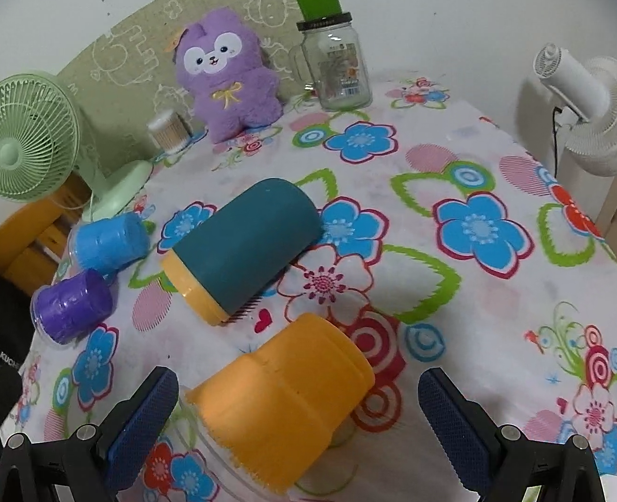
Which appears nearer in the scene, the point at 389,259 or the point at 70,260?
the point at 389,259

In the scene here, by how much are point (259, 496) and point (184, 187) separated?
0.359 meters

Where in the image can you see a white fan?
(592, 107)

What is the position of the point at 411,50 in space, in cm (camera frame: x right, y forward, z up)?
(19.0, 42.0, 37.7)

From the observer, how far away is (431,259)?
0.187 metres

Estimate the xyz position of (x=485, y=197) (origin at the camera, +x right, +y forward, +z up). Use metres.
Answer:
(0.149, 0.210, 0.049)

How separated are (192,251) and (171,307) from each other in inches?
3.32

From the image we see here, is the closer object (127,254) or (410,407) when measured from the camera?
(410,407)

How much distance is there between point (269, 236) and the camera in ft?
0.608

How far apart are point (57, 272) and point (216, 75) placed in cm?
41.6

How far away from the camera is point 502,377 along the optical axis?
0.124 meters

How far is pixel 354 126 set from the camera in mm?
333

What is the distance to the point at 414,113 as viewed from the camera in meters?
0.324

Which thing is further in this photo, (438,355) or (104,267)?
(104,267)

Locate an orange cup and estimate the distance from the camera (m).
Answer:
[286,404], 0.098 m

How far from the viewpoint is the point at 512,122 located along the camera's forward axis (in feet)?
1.720

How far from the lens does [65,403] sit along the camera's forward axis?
0.190 metres

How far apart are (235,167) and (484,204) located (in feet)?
0.923

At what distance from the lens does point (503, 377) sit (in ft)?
0.408
